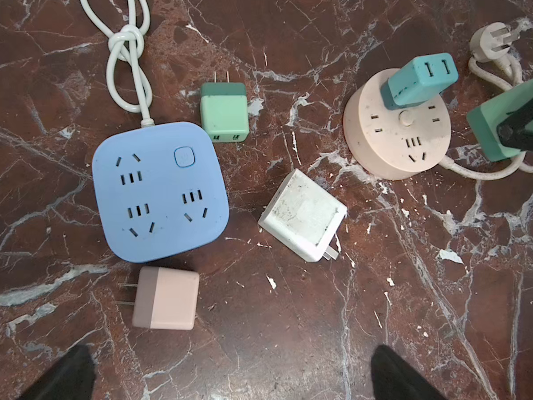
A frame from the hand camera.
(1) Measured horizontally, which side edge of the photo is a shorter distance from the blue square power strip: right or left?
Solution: left
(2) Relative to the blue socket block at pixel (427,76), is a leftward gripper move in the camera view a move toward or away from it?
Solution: away from
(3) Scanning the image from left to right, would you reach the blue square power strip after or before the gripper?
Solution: before
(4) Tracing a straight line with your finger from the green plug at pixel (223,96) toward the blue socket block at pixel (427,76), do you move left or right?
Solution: right
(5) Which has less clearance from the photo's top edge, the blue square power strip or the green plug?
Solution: the green plug
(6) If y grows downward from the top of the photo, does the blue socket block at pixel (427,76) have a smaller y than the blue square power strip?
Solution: yes
